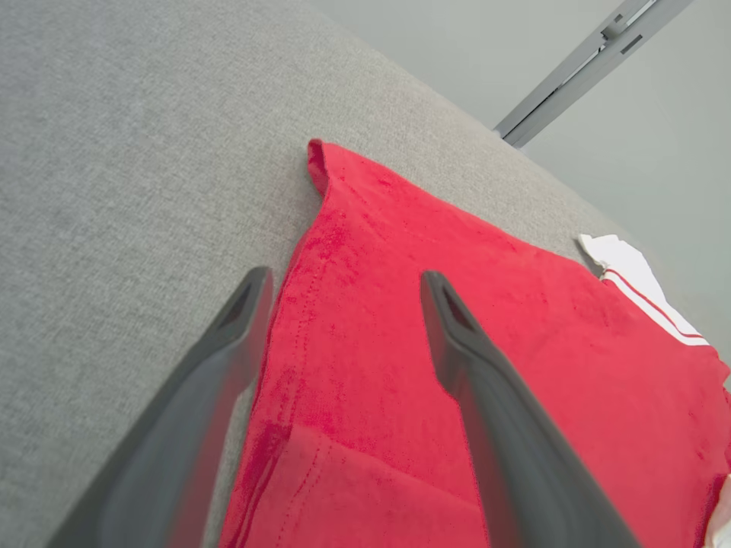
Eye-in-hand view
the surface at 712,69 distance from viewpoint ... 614 mm.
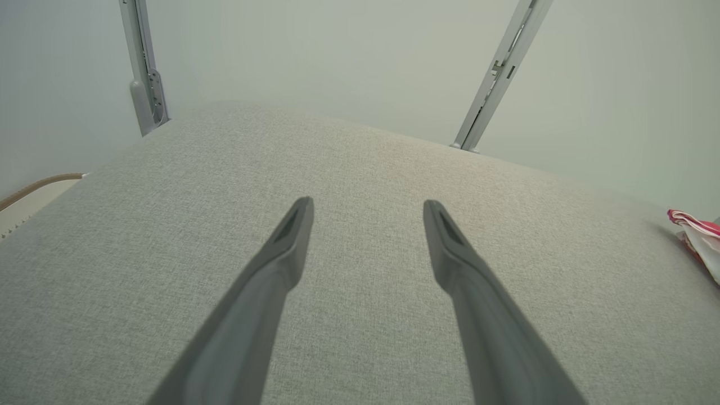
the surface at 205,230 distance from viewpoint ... 254 mm.
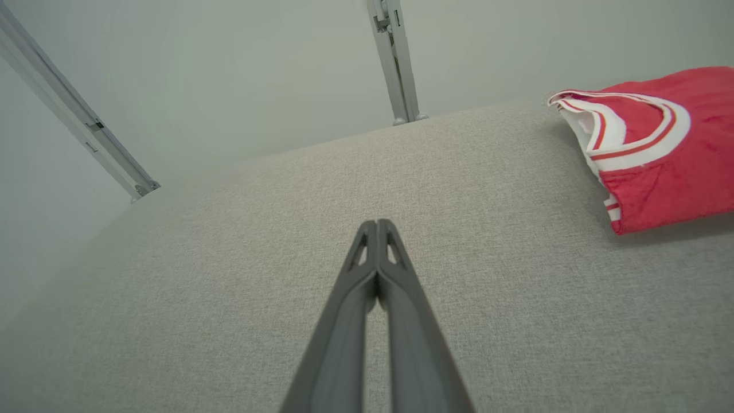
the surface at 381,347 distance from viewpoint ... 205 mm.
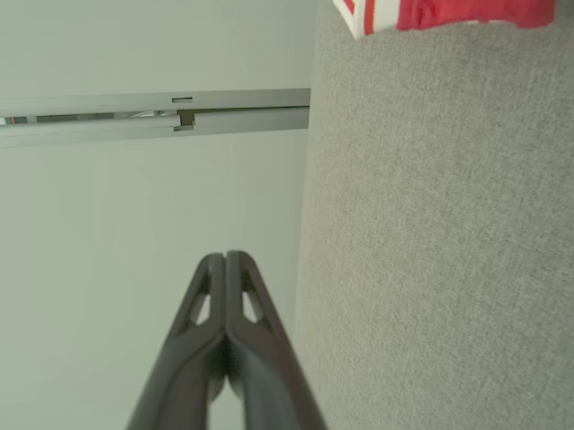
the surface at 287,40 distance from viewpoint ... 762 mm.
